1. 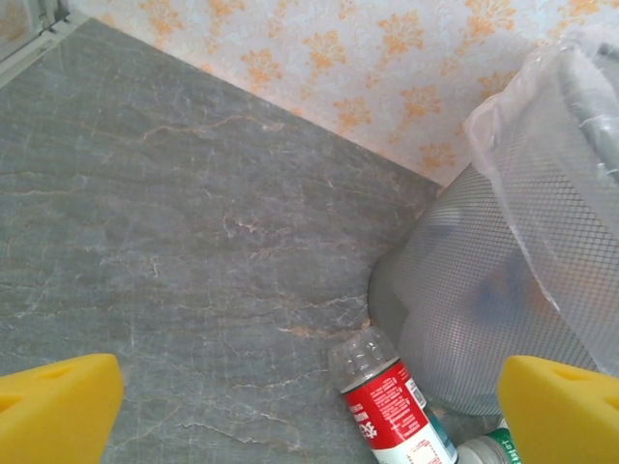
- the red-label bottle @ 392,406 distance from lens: 31.4 cm
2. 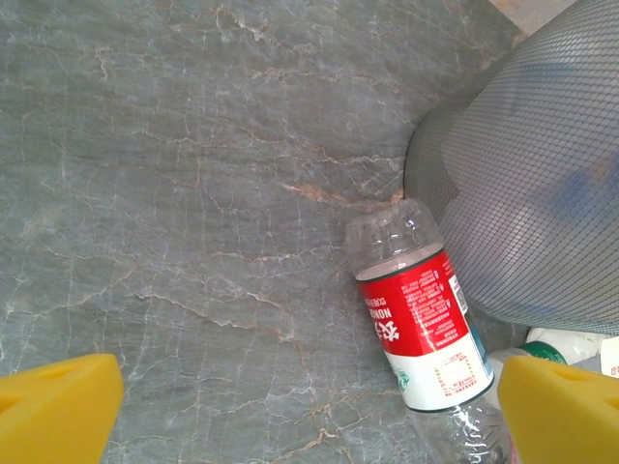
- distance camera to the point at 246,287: 24.3 cm
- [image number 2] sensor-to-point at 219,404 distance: 22.4 cm
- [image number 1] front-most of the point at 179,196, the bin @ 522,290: The bin @ 522,290
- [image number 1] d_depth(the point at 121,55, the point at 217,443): 18.2 cm
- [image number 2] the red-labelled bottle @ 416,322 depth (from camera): 23.0 cm
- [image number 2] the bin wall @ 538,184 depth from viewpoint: 21.5 cm
